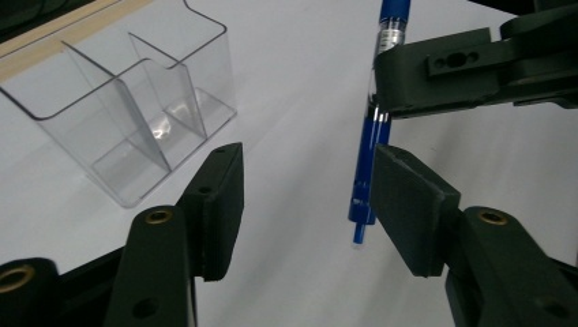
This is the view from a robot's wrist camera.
Query: Depth reading at the point at (x=246, y=296)?
Result: 194 mm
Query: camera to the point at (x=509, y=60) distance pls
Result: 94 mm
Query: Say the depth of the point at (x=503, y=109).
Result: 301 mm
Query: I'm wondering how far the point at (x=132, y=202) is from the point at (x=137, y=134).
Result: 63 mm
Query: closer to camera: the point at (x=137, y=134) or the point at (x=132, y=202)?
Result: The point at (x=137, y=134)
